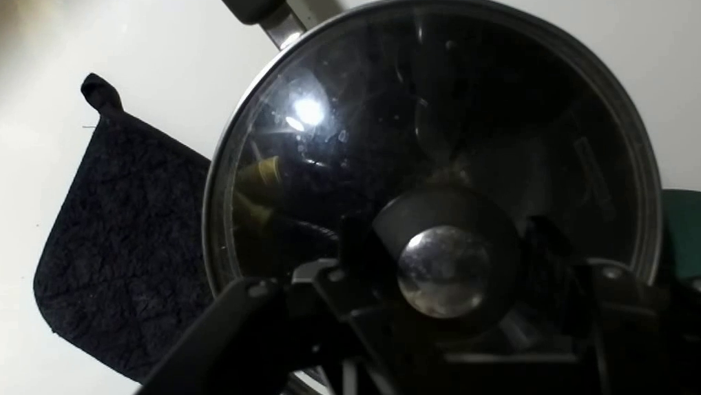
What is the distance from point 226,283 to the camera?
212 mm

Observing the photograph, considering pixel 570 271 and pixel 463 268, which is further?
pixel 463 268

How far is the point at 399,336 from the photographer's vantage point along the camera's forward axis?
0.094m

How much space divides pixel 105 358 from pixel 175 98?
191mm

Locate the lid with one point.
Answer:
(494, 100)

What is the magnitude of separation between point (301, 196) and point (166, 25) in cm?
18.3

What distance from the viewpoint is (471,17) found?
195 millimetres

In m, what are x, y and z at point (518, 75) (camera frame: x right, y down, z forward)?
(0.067, -0.049, 0.201)

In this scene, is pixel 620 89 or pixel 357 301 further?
pixel 620 89

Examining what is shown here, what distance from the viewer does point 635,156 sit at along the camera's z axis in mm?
204

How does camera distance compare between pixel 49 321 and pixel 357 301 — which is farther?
pixel 49 321

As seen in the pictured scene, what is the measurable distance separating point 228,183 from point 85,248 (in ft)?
0.623

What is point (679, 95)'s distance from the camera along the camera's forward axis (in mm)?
317

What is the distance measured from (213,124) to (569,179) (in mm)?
221

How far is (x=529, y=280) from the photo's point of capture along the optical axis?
0.158m

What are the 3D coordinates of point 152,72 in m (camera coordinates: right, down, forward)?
(-0.127, -0.080, 0.324)

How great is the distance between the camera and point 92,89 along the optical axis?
1.073 feet

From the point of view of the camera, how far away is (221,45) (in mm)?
319
